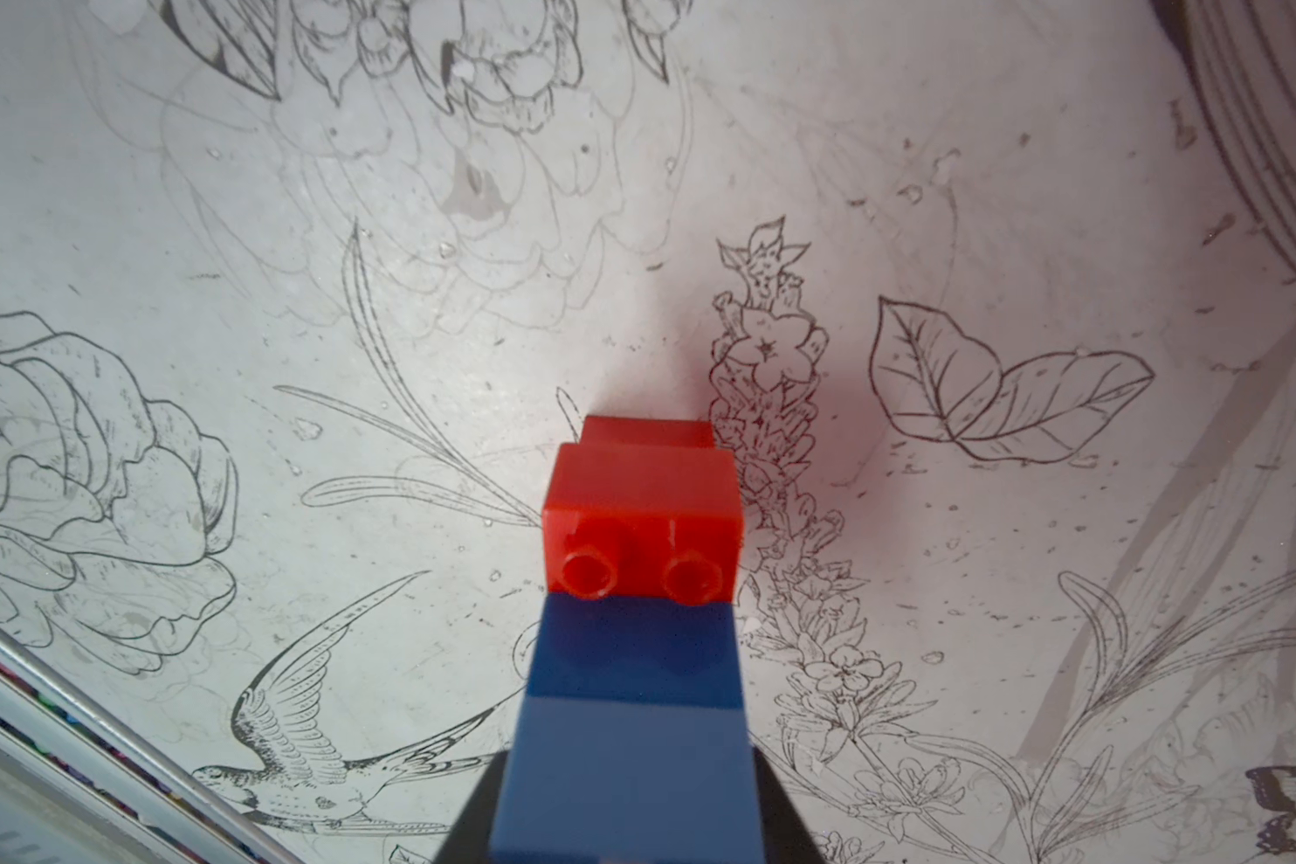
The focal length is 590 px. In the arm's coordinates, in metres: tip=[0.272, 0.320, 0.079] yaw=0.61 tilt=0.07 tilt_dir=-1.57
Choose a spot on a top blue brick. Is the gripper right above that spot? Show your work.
Top blue brick: pixel (636, 650)
Where the gripper would land: (629, 786)
Error right in the picture ~ 0.001 m
Error up in the picture ~ 0.022 m
Picture right, in the arm's axes = (cos(yaw), sin(yaw)) = (cos(0.61), sin(0.61)) = (0.820, 0.573)
Picture up, in the arm's axes = (-sin(yaw), cos(yaw)) = (-0.573, 0.820)
Move = error right * picture right + error up * picture up = 0.001 * (0.820, 0.573) + 0.022 * (-0.573, 0.820) = (-0.012, 0.019) m
Goal = tip + move = (0.272, 0.320) + (-0.012, 0.019) = (0.260, 0.339) m
Length of the move = sqrt((-0.012)**2 + 0.019**2) = 0.022 m
Lined up (within 0.02 m)? 0.022 >= 0.02, so no
